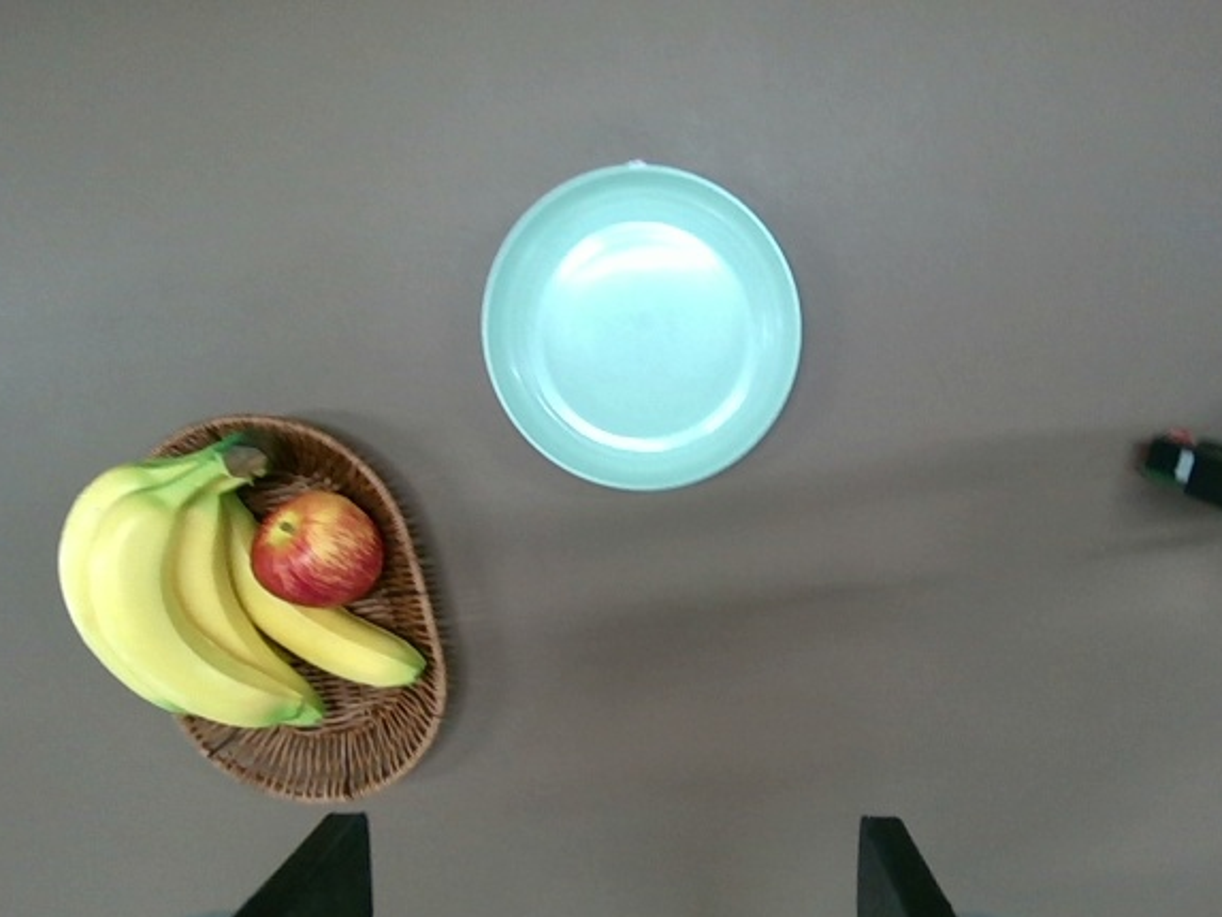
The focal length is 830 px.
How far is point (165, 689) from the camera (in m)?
0.494
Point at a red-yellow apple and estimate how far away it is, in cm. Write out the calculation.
Pixel: (318, 549)
Opposite edges: (252, 549), (382, 549)
Size in the image = 382 - 252 = 130 px
True size ~ 7.8 cm
Depth = focal length * true size / size in the image = 830 * 7.8 / 130 = 49.8 cm
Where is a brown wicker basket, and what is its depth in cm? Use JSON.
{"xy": [372, 736], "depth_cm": 59.4}
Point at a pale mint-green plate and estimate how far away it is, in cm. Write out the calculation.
Pixel: (642, 308)
Opposite edges: (497, 255), (785, 399)
Size in the image = sqrt((785 - 497)**2 + (399 - 255)**2) = 322 px
True size ~ 19.9 cm
Depth = focal length * true size / size in the image = 830 * 19.9 / 322 = 51.3 cm
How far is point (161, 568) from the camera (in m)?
0.483
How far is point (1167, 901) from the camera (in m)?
0.618
